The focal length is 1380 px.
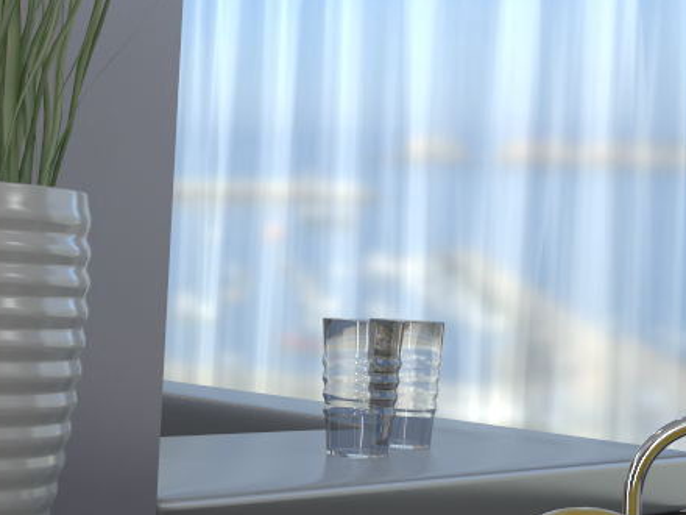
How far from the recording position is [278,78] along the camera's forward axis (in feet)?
16.3

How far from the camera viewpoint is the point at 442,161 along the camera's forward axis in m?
4.37

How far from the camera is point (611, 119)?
3.96 meters

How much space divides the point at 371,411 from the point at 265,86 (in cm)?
387

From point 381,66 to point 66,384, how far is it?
13.0 ft

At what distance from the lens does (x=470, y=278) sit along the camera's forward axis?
14.2 feet

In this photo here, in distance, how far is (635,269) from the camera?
392 cm

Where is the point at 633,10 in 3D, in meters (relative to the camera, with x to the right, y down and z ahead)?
(0.80, -0.69, 3.95)

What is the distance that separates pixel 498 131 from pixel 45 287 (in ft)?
12.1

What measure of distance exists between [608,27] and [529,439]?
2720mm

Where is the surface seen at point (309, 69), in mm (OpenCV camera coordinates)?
(-117, -652, 4803)

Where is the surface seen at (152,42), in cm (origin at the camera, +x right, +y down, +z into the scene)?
(-13, -14, 91)

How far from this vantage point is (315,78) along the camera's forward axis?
4.81 meters

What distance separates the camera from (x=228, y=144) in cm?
501

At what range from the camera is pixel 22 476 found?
2.28ft

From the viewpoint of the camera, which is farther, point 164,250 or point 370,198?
point 370,198

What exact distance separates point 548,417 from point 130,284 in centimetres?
334

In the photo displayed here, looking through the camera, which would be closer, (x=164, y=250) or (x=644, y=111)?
(x=164, y=250)

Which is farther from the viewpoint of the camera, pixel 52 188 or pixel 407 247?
pixel 407 247

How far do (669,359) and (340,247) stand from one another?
4.00 feet

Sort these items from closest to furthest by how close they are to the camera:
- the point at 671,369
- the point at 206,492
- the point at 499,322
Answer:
the point at 206,492, the point at 671,369, the point at 499,322

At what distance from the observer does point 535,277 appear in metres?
4.13

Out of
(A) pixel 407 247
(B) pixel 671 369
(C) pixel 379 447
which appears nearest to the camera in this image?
(C) pixel 379 447
